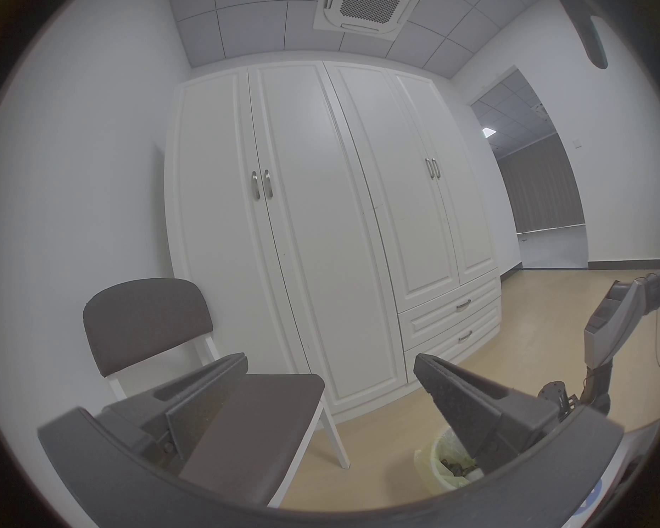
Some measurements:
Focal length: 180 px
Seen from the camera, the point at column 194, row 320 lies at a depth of 48 centimeters.
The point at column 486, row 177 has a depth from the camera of 164 centimeters.
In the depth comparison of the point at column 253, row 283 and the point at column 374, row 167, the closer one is the point at column 253, row 283.
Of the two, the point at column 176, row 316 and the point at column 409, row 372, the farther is the point at column 409, row 372.
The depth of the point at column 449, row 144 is 83 centimeters.
